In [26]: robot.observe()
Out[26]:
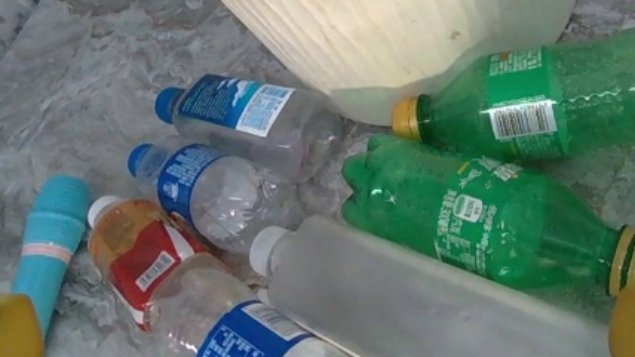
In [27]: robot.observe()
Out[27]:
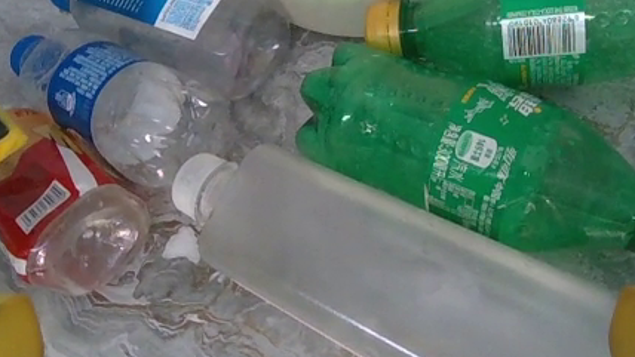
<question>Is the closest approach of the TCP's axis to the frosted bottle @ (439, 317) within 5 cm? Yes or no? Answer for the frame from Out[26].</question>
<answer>No</answer>
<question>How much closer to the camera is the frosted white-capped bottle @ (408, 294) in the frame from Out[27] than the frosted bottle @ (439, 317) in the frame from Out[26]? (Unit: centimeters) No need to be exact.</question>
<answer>6 cm</answer>
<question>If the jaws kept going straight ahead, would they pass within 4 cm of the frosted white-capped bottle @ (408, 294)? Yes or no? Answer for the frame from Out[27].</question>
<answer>No</answer>
